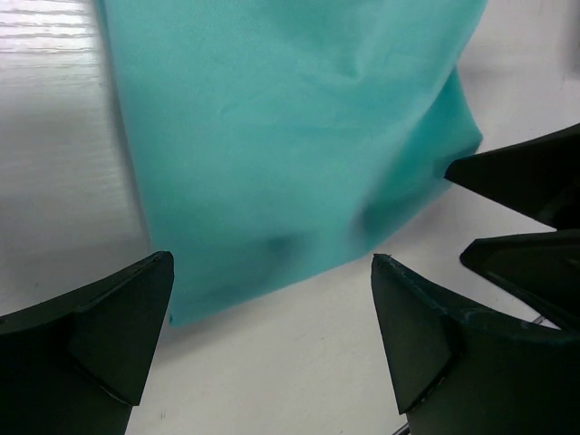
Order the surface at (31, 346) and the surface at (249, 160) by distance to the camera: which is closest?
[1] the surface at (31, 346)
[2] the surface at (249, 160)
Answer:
1
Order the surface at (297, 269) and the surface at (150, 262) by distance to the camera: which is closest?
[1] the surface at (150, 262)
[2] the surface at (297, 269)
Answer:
1
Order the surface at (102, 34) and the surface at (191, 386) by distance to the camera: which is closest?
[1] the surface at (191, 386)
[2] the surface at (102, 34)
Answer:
2
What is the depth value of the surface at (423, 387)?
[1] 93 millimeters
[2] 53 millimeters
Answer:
1
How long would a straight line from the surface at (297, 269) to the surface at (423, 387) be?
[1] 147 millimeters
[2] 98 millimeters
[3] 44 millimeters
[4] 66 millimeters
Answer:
1
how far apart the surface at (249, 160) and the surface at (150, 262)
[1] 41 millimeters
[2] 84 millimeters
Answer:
2
